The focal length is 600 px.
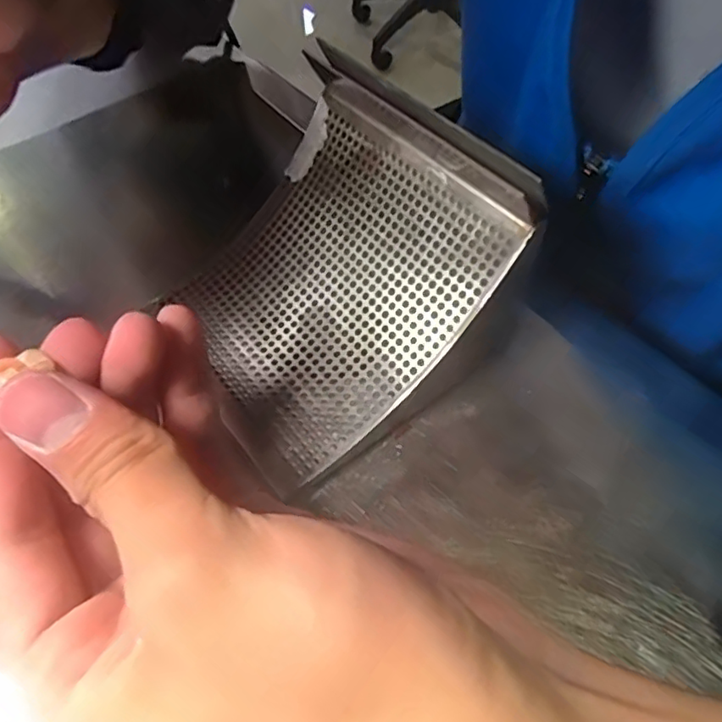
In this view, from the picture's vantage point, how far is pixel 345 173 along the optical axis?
21.4cm

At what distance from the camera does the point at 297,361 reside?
0.21 meters

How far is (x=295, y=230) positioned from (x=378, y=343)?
59 mm

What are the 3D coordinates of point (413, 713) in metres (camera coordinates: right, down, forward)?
(0.008, 0.056, 0.096)

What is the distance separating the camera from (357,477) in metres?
0.19

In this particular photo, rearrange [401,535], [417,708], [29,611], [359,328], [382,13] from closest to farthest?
[417,708] → [29,611] → [401,535] → [359,328] → [382,13]

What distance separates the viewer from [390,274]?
20.1 centimetres

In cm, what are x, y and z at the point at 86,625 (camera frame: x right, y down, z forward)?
(-5.8, 5.6, 12.7)

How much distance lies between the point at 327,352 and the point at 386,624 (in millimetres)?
114

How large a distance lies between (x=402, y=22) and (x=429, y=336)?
2.07 metres

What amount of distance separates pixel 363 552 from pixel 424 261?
0.11 m

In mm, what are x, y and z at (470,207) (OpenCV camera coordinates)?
(33, -47, 183)

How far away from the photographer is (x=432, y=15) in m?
2.00

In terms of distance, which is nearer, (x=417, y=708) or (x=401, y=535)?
(x=417, y=708)

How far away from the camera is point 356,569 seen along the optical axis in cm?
10.6

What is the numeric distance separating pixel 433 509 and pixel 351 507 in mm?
25

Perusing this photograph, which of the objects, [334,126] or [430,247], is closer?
[430,247]

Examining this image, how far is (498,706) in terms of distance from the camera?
0.10 m

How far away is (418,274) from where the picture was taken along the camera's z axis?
195 mm

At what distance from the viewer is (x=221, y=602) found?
10.3 centimetres

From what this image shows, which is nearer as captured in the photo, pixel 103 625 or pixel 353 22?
pixel 103 625

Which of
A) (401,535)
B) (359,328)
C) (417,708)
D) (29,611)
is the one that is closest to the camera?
(417,708)

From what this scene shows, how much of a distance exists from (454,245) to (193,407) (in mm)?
92
